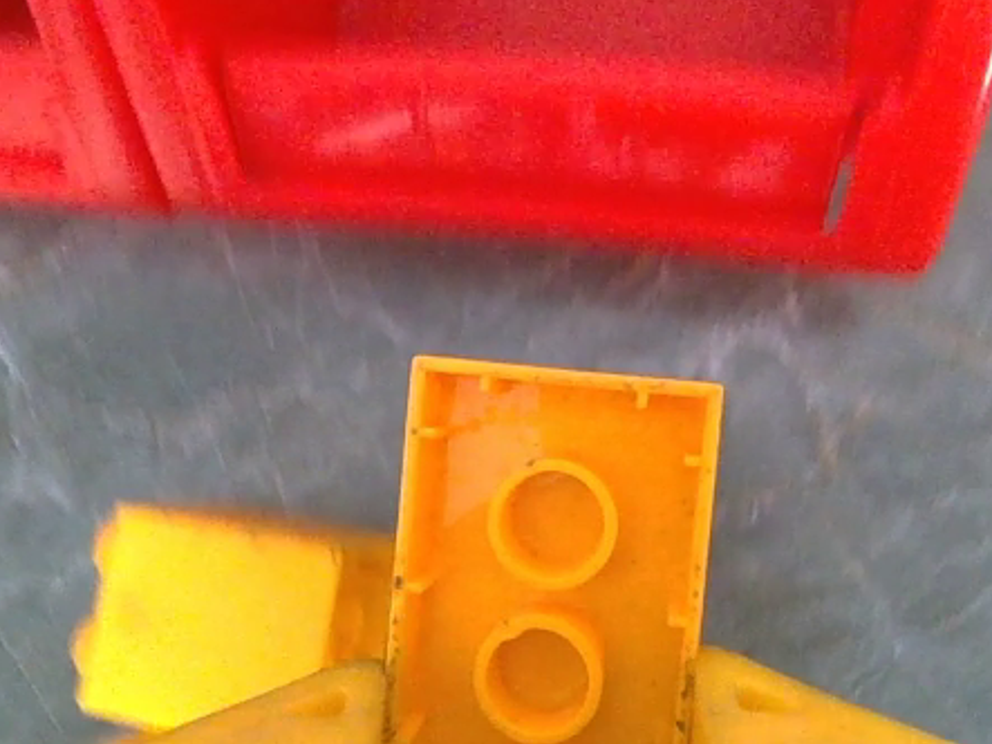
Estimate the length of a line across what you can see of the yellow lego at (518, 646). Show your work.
Physical size ~ 3.0 cm
Edges: (390, 635), (689, 662)
Size in pixels = sqrt((689 - 390)**2 + (662 - 635)**2) = 300 px
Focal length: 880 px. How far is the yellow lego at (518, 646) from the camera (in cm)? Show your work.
Distance = focal length * physical size / size in pixels = 880 * 3.0 / 300 = 8.8 cm
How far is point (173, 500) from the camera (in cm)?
17.0
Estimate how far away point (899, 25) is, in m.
0.111
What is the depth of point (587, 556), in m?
0.090
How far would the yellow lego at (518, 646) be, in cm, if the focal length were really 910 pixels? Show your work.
Distance = focal length * physical size / size in pixels = 910 * 3.0 / 300 = 9.1 cm
